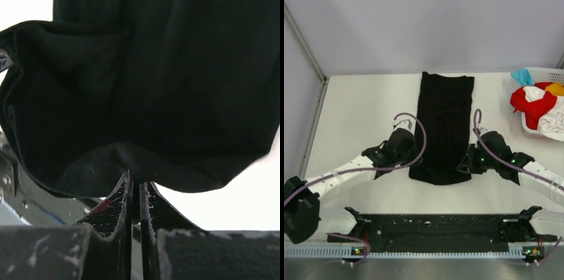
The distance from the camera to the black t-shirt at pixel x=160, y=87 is 20.9 cm.
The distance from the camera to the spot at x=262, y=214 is 19.3 cm.
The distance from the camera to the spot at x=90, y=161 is 18.4 cm.
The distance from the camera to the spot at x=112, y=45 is 21.7 cm.
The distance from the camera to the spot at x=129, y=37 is 21.7 cm.
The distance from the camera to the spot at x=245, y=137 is 18.4 cm.
